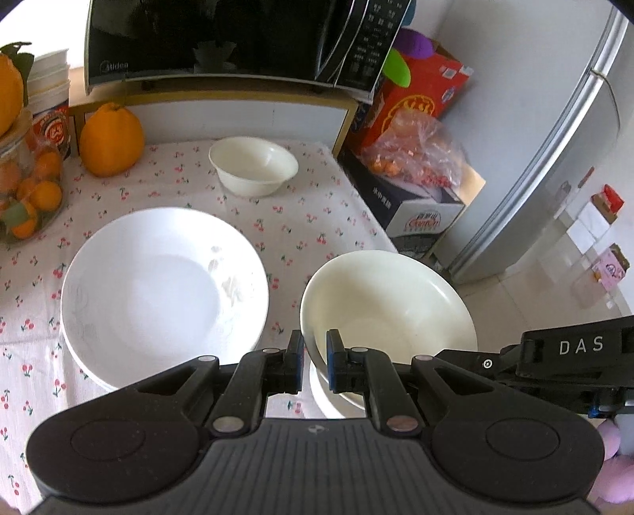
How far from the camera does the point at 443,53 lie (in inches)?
21.34

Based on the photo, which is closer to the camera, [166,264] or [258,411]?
[258,411]

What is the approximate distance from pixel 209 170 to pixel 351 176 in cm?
44.8

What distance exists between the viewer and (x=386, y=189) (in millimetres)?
641

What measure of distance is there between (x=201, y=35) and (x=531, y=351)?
445mm

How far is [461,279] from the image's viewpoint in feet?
2.690

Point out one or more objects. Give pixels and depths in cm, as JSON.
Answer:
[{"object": "cherry-print tablecloth", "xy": [317, 221], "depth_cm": 37.6}, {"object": "cream bowl", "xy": [390, 305], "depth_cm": 20.6}, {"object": "small white bowl", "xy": [253, 170], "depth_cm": 39.0}, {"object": "fridge", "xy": [555, 158], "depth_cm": 47.5}, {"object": "black microwave", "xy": [237, 40], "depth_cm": 29.6}]

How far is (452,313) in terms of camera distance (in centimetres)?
18.7

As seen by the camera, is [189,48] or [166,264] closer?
[166,264]

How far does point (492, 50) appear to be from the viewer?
0.510m

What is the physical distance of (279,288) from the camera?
0.966 feet

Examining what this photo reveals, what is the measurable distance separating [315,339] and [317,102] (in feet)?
1.521

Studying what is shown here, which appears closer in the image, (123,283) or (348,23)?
(123,283)

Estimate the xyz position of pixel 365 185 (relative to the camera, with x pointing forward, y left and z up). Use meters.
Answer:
(0.703, -0.126, 0.207)

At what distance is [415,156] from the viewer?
63.8 centimetres

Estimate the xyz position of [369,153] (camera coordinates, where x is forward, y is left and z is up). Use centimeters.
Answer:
(67.8, -13.6, 28.5)

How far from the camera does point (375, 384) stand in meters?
0.077

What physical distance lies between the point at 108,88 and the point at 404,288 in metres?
0.513
